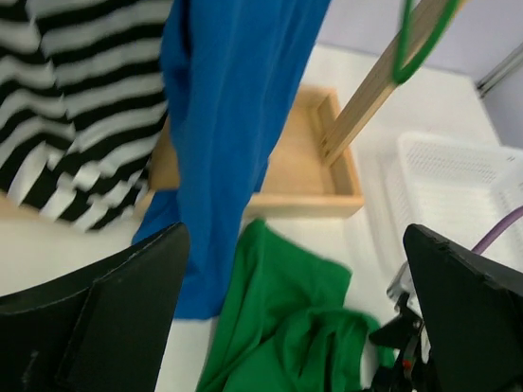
| lateral correction for the fabric at pixel 224,7 | Left. |
| jaw tips to the fabric at pixel 224,7 forward along the gripper's axis | 0.16 m. |
